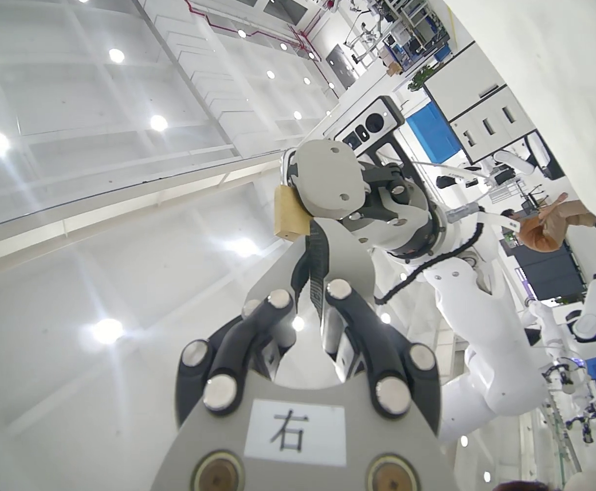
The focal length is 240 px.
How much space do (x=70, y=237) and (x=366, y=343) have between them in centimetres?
288.3

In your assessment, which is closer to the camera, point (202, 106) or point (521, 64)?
point (521, 64)

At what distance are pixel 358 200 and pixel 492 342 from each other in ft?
1.103

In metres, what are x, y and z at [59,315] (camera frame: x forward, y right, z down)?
(1.916, -2.082, 0.615)

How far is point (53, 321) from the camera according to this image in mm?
1868

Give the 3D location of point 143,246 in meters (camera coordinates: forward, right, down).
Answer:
(2.595, -1.746, 0.011)

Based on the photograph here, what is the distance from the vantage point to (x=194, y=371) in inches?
2.79

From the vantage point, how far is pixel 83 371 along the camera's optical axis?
1878 millimetres

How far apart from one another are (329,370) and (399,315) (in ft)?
7.044

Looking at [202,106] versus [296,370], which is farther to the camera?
[202,106]

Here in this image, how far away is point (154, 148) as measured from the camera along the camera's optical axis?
304.2 cm

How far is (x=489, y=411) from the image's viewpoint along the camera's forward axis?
37.9 centimetres

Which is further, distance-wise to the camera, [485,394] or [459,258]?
[485,394]

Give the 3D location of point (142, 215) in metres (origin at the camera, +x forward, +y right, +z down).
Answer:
(2.560, -1.747, -0.342)

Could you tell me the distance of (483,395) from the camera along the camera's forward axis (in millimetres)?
379

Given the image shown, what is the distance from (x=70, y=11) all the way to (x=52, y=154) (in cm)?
321.2

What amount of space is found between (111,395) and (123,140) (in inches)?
113.19

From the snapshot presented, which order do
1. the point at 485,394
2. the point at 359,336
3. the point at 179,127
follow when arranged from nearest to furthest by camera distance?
the point at 359,336 → the point at 485,394 → the point at 179,127

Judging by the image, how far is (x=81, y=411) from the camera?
1.775m

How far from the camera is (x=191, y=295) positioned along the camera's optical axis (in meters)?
2.700

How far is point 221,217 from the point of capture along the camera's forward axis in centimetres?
337.0

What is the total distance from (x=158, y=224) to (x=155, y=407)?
190.6cm

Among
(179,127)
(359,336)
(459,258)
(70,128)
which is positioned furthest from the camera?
(179,127)
